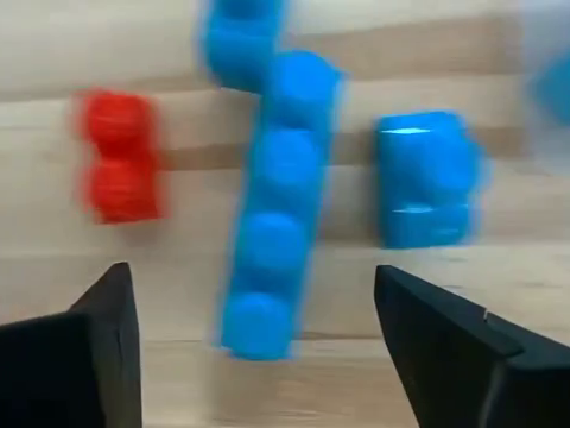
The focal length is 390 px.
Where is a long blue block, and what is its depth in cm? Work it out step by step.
Location: (244, 21)
Opposite edges: (204, 33), (274, 47)
Span in the image = √((274 − 204)² + (47 − 33)²) = 71 px
Real span ≈ 3.3 cm
Depth = focal length × real span / span in the image = 390 × 3.3 / 71 = 18.1 cm
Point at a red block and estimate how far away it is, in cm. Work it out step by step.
Location: (118, 123)
Opposite edges: (115, 92), (126, 221)
Span in the image = √((126 − 115)² + (221 − 92)²) = 129 px
Real span ≈ 6.0 cm
Depth = focal length × real span / span in the image = 390 × 6.0 / 129 = 18.1 cm
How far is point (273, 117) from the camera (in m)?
0.14
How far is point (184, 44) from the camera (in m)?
0.21
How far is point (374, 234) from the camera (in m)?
0.20
